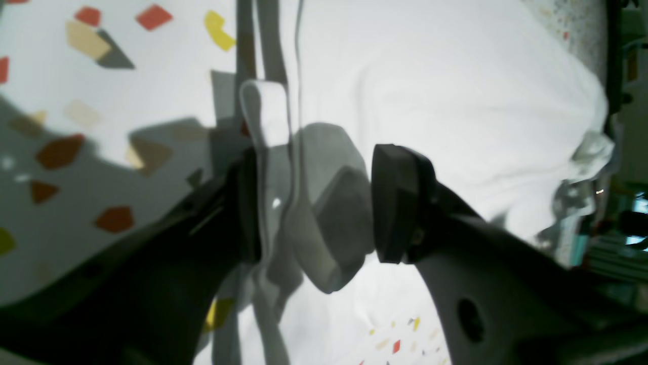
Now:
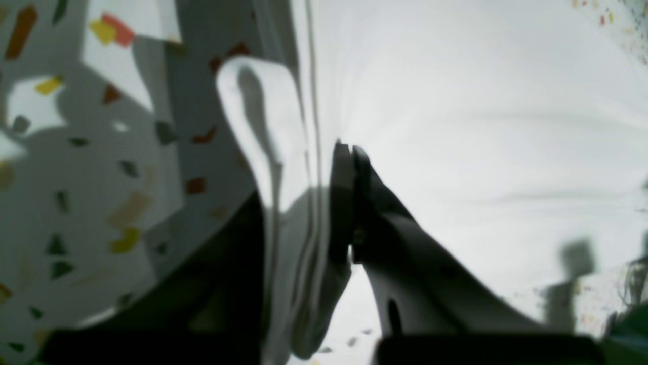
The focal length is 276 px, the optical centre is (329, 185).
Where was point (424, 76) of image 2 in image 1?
out of view
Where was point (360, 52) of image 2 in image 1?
out of view
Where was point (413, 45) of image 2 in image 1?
out of view
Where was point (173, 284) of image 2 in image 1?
on the gripper
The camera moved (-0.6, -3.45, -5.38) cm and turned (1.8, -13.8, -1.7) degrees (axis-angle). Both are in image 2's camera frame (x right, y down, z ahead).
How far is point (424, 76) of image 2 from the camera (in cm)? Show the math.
Same point in image 1: out of view, so can't triangulate
Depth by eye ≈ 16.6 cm
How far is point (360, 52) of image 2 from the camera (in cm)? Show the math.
Same point in image 1: out of view, so can't triangulate
Depth by eye ≈ 14.6 cm
